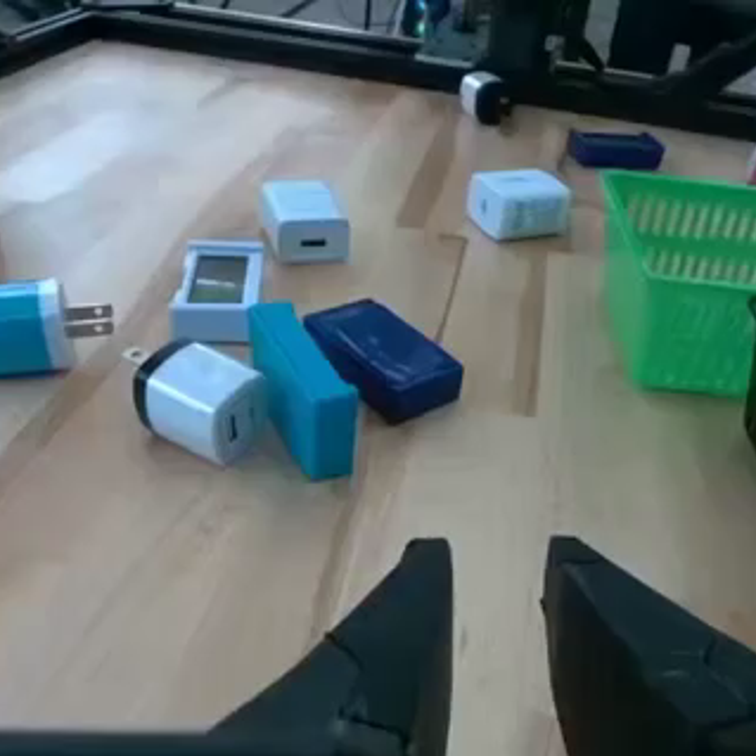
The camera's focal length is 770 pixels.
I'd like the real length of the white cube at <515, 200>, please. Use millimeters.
56 mm
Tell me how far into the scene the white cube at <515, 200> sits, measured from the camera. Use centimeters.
40.9 cm
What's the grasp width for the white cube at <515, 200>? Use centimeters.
3.6 cm
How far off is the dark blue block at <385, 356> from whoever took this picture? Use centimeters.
29.2 cm
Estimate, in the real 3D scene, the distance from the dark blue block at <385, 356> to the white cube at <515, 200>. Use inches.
6.4 in
